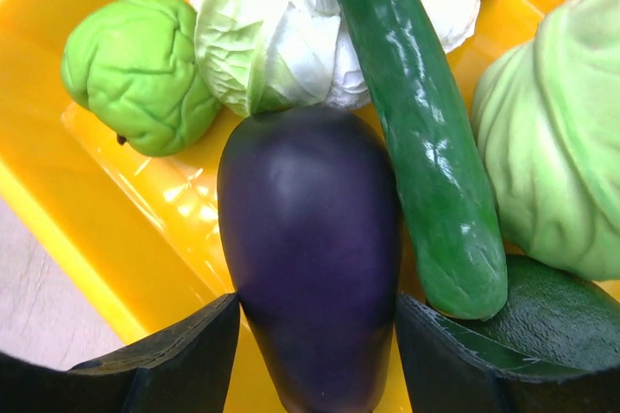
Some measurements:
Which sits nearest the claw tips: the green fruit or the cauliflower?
The cauliflower.
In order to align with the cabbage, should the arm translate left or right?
Right.
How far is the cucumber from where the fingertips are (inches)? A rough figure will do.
3 in.
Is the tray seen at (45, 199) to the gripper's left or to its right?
Left.
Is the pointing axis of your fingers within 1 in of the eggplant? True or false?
False.
